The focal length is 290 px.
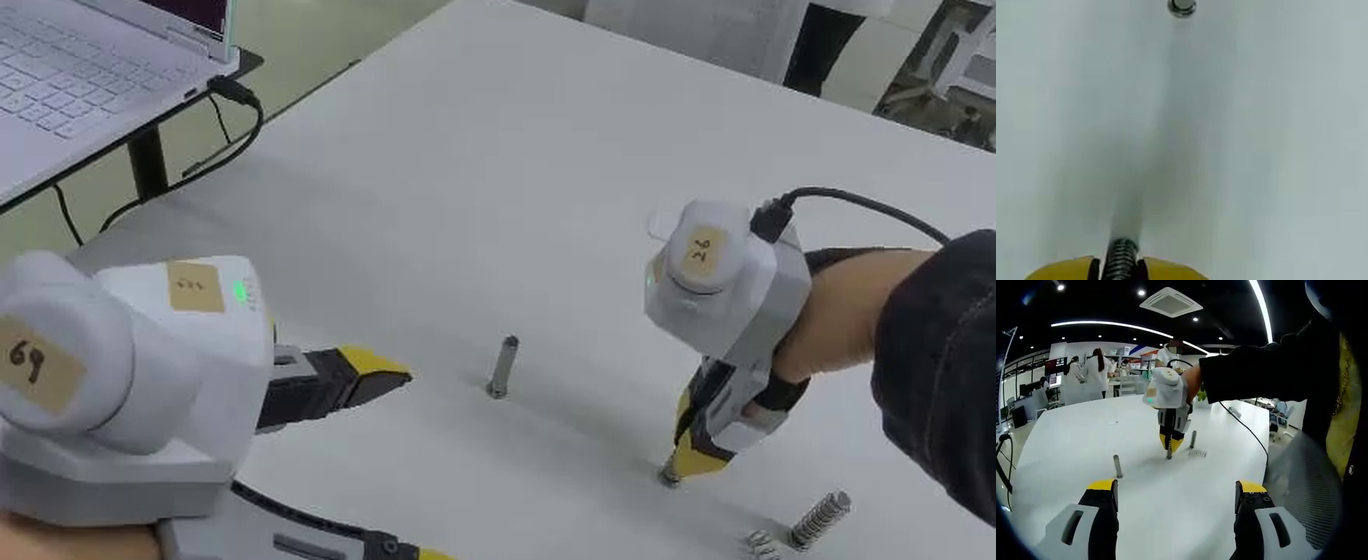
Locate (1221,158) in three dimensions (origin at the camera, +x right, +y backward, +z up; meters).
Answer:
(0.022, -0.159, -0.010)

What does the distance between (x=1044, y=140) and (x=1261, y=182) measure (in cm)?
12.4

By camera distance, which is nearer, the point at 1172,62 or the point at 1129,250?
the point at 1129,250

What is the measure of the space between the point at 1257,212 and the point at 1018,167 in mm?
138

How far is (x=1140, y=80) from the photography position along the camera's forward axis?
152mm

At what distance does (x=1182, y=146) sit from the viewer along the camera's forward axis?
15.5 cm

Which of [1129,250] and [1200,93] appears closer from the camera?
[1129,250]

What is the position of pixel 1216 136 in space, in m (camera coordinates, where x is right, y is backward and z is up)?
(0.019, -0.159, 0.002)

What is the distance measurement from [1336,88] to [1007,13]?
22.0 cm

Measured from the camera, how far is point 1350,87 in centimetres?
18.1

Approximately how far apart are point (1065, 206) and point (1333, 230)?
0.568 feet

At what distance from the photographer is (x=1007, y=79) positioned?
0.451 feet

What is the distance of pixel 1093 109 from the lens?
0.146m

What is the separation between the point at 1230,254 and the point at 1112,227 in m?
0.070

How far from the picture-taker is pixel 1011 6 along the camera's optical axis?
0.139 meters

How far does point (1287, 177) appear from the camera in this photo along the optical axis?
166mm

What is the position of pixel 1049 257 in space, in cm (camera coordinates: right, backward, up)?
(-7.0, -13.8, -6.7)

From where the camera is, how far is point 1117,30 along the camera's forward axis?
0.151 meters

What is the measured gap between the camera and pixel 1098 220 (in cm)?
14.4

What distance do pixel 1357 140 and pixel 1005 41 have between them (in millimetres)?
241
